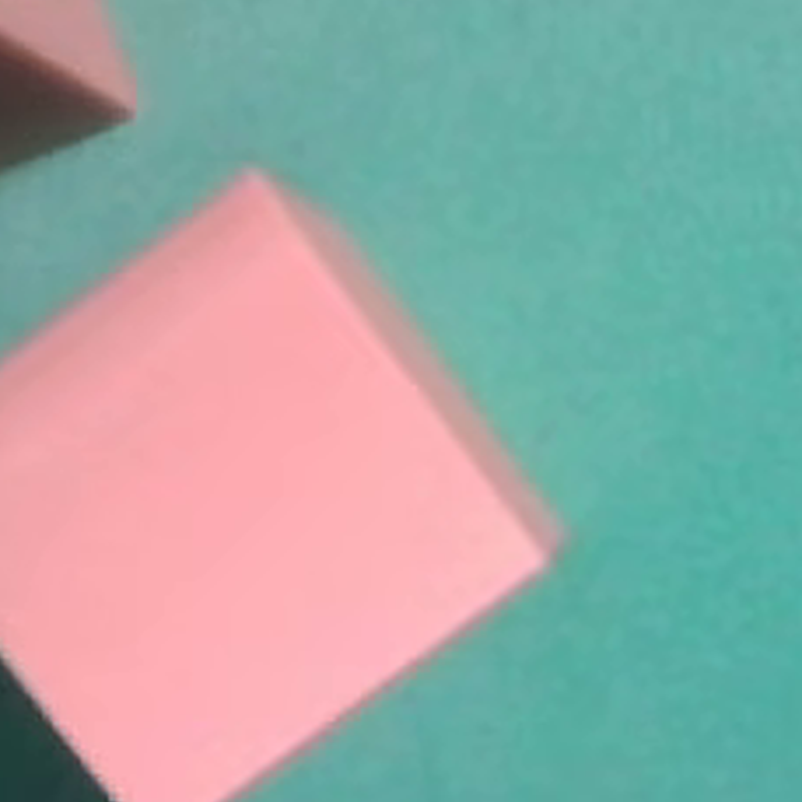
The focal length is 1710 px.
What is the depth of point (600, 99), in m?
0.133
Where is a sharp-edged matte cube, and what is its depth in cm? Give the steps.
Position in the image: (215, 506)
Endpoints: (69, 313), (361, 698)
Span in pixels = √((361 - 69)² + (698 - 313)²) = 483 px
True span ≈ 3.0 cm
Depth = focal length × true span / span in pixels = 1710 × 3.0 / 483 = 10.6 cm
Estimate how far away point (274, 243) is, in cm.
10.5
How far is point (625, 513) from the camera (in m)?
0.137
